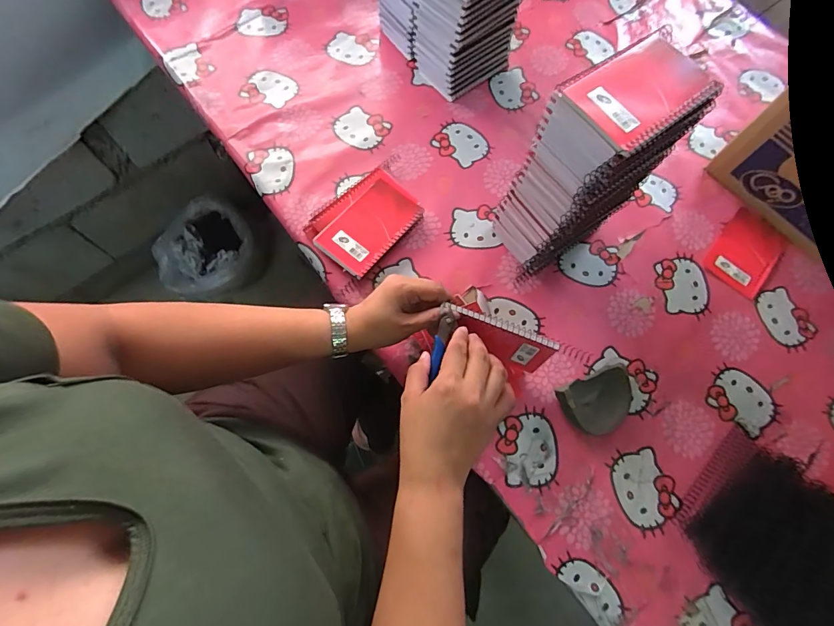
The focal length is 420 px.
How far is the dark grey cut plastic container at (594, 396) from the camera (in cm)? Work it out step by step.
Opposite edges: (563, 413), (631, 386)
Real size ~ 8.9 cm
Size in pixels = sqrt((631 - 563)**2 + (413 - 386)**2) = 73 px
Distance = focal length * real size / size in pixels = 420 * 8.9 / 73 = 51.2 cm
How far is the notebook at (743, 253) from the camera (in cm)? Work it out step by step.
Opposite edges: (766, 222), (725, 283)
Real size ~ 10.5 cm
Size in pixels = sqrt((766 - 725)**2 + (283 - 222)**2) = 73 px
Distance = focal length * real size / size in pixels = 420 * 10.5 / 73 = 60.4 cm
